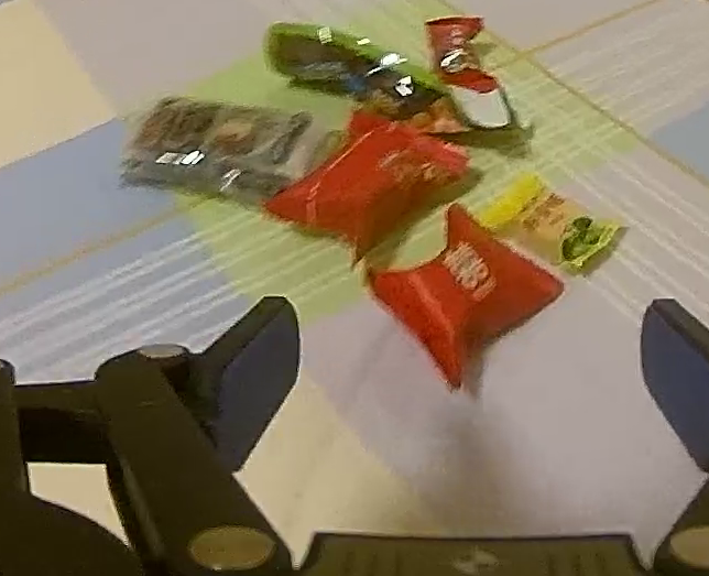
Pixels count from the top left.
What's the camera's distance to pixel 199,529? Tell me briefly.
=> Close to 72mm.
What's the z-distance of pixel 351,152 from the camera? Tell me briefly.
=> It's roughly 292mm from the lens.
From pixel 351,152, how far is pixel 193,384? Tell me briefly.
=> Around 191mm, point to point.
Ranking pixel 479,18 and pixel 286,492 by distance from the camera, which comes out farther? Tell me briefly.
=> Probably pixel 479,18.
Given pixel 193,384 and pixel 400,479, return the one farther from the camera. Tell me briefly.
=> My answer is pixel 400,479.
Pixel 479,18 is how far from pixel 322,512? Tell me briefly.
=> 235mm or so.
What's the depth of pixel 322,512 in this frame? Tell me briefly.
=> I'd say 241mm.
